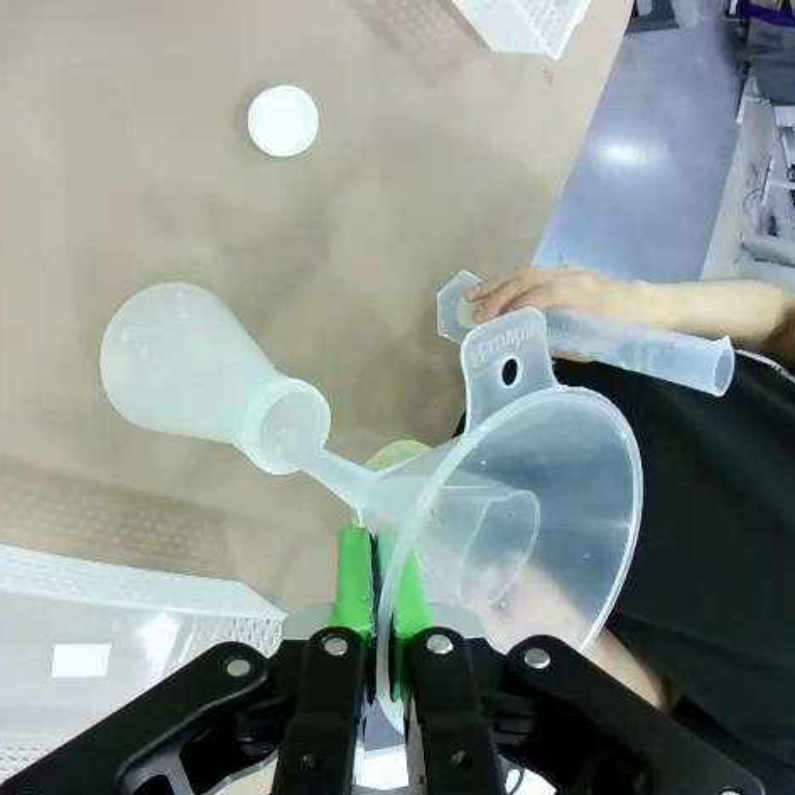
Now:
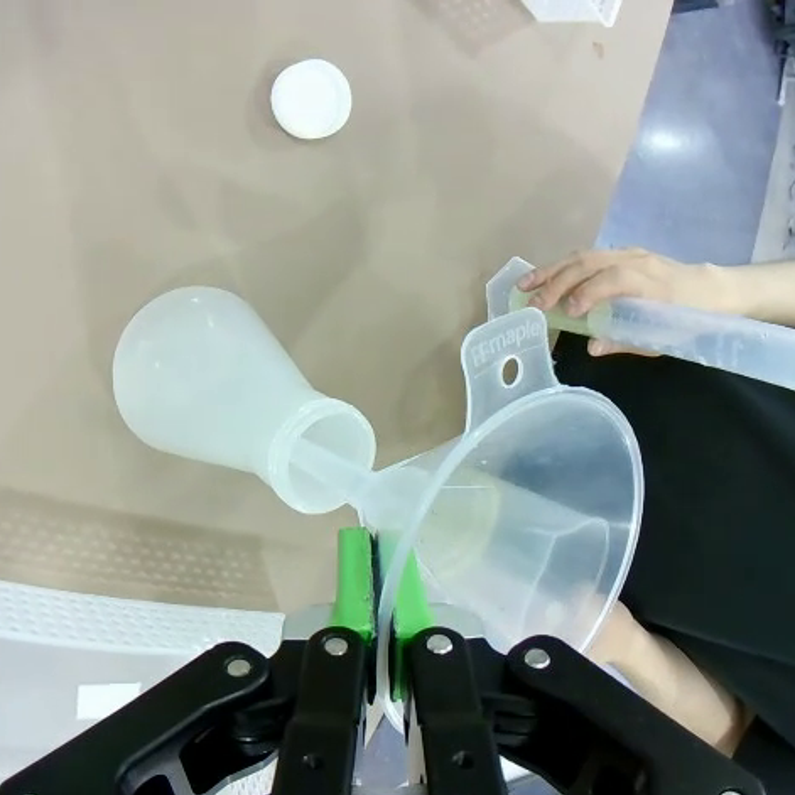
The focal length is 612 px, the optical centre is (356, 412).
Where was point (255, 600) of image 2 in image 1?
[219, 568]
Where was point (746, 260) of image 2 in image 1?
[695, 274]
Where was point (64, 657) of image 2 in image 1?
[44, 617]
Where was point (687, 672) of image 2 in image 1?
[613, 647]
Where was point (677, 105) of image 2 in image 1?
[634, 121]
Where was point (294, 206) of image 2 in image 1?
[264, 215]
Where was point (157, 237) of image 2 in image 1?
[145, 238]
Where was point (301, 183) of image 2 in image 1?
[271, 195]
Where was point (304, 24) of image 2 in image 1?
[281, 52]
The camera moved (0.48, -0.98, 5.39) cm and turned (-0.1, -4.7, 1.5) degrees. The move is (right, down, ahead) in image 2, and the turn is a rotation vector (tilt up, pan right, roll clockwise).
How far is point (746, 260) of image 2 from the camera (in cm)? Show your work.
In image 1: (695, 274)
Lens distortion: too large to triangulate
Depth ~ 293.5 cm
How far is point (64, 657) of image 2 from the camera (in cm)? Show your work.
In image 1: (44, 617)
Lens distortion: too large to triangulate
Depth ~ 37.4 cm
